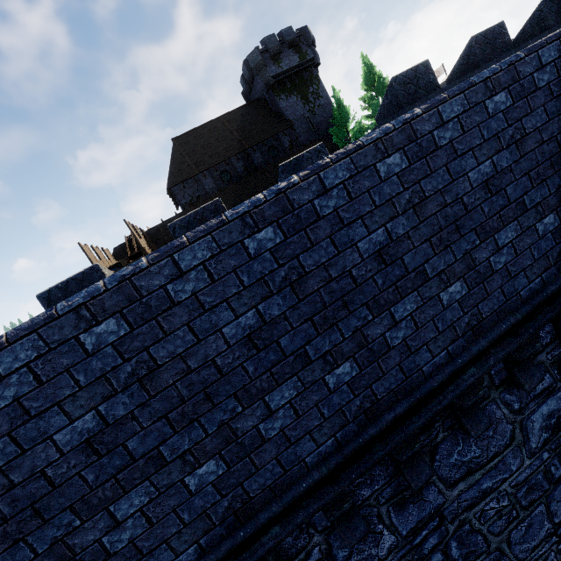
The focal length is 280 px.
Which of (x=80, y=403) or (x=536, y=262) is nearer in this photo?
(x=80, y=403)

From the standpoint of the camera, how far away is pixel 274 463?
103 inches

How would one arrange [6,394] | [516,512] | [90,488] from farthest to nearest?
1. [516,512]
2. [90,488]
3. [6,394]

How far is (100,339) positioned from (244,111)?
3635 centimetres

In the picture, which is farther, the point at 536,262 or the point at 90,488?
the point at 536,262

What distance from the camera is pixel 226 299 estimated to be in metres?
2.45

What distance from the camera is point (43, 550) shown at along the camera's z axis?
219 cm

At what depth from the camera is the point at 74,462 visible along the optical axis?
7.29ft

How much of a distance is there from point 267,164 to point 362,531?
101ft

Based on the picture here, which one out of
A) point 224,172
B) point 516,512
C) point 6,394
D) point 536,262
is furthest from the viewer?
point 224,172

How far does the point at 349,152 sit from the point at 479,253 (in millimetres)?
1824

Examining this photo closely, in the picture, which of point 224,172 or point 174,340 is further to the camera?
point 224,172

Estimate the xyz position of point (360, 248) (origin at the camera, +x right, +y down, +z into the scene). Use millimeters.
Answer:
(781, -312, 2732)

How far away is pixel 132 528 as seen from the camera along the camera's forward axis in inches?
92.1

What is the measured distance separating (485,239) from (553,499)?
4.23 metres

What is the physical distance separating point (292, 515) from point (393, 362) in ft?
5.97

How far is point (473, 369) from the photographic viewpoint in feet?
10.6

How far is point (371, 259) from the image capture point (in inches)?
109

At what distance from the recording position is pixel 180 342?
2.38 meters

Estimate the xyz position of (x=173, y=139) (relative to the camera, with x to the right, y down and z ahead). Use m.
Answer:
(-11.94, -15.64, 31.19)

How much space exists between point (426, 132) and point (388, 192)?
29.8 inches

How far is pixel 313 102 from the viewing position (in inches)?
1253

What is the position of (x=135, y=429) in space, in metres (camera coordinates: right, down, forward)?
(-1.20, 1.23, 2.32)
